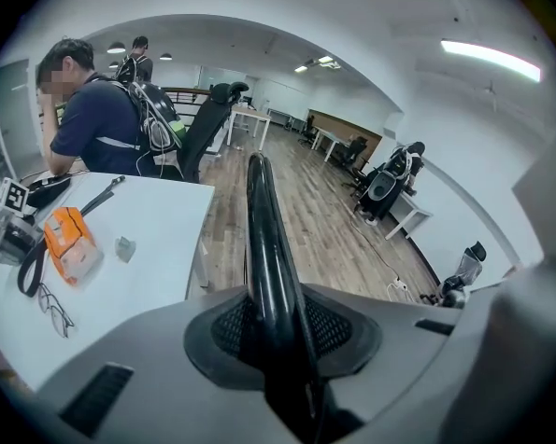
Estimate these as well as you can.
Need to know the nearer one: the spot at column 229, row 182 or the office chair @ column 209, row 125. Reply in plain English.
Of the spot at column 229, row 182 and the office chair @ column 209, row 125, the shallower in depth is the office chair @ column 209, row 125.
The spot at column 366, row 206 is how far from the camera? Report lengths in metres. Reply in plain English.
Along the camera's viewing axis, the spot at column 366, row 206 is 2.162 m out.
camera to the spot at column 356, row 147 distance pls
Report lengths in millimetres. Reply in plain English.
The camera is separated from the spot at column 356, row 147 by 3223 mm.
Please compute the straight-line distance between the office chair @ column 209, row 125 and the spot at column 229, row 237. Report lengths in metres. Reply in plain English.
Straight-line distance, the office chair @ column 209, row 125 to the spot at column 229, row 237: 0.889 m.
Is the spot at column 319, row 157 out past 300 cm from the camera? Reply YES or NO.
YES.
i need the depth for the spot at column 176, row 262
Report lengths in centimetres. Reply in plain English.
The spot at column 176, row 262 sits 23.3 cm from the camera.
